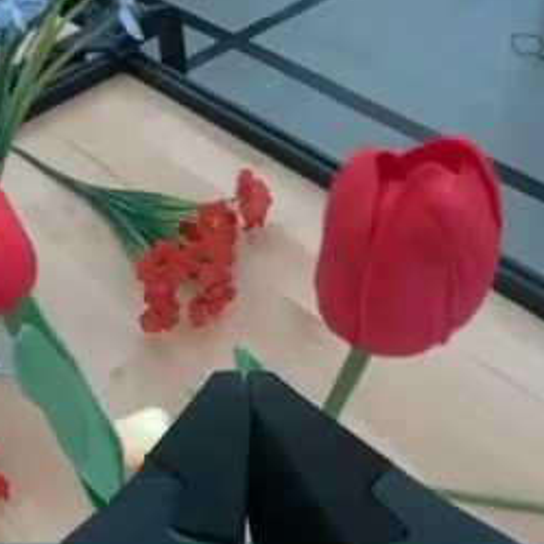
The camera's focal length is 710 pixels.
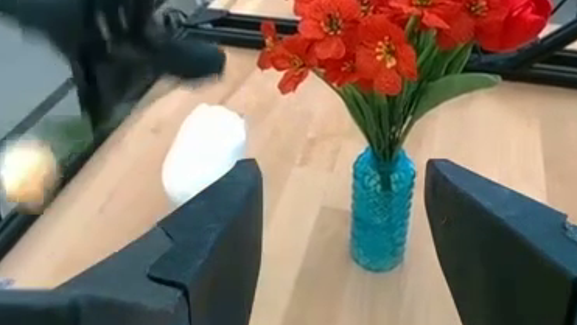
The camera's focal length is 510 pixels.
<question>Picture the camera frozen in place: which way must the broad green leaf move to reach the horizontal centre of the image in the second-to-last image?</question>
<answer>right</answer>
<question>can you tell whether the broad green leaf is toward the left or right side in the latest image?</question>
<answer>right</answer>
